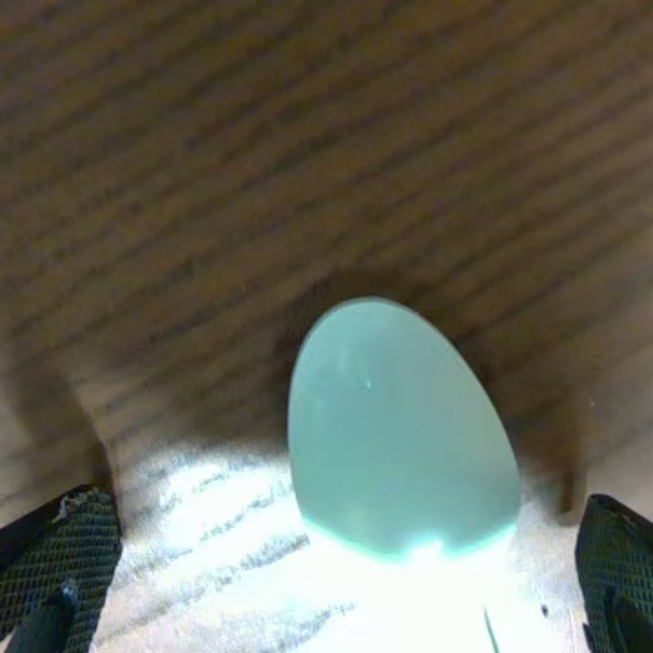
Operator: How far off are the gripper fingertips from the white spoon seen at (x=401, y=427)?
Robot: 24 mm
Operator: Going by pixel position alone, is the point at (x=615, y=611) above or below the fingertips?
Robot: below
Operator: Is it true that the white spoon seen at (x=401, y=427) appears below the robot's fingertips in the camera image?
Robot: no
